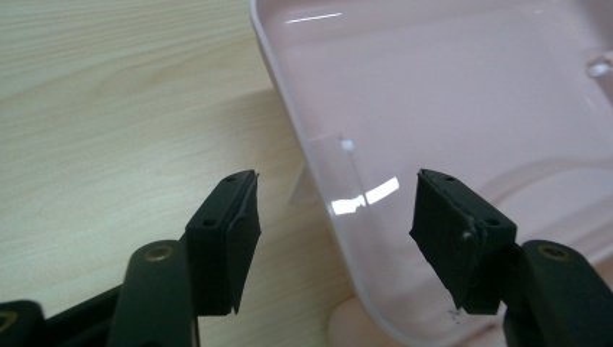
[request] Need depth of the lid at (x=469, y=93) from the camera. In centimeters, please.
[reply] About 19.2 cm.
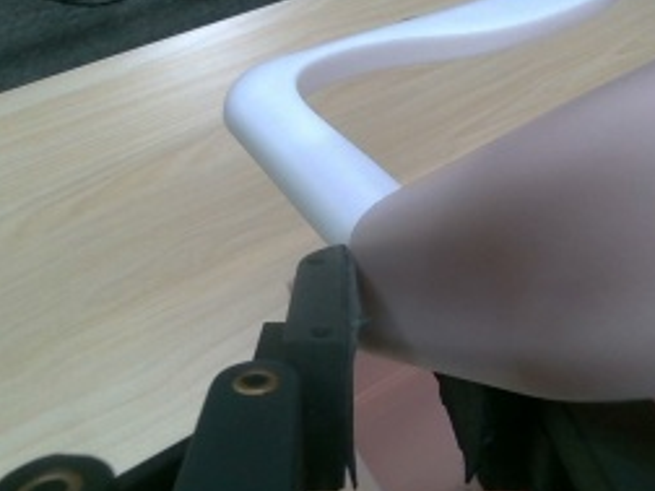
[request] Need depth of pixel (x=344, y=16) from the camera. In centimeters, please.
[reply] About 45.3 cm.
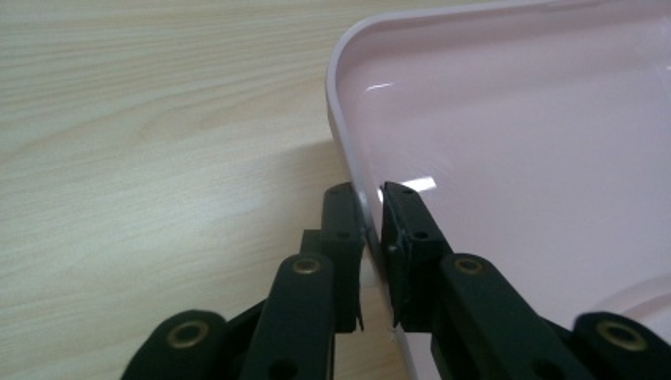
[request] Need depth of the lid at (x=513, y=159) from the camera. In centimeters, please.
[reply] About 17.6 cm.
